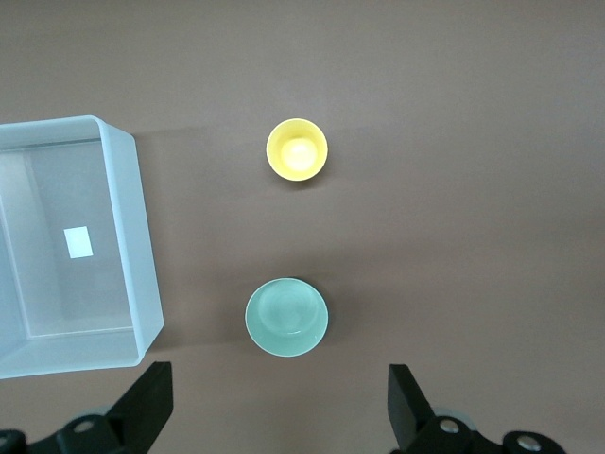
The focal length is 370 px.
Query: Give your best guess for how wide the green bowl is. In cm, please. Roughly is fine. Number only.
Result: 12
Query: For this image, determine the depth of the green bowl. In cm, please. Roughly is fine. Number only.
Result: 57
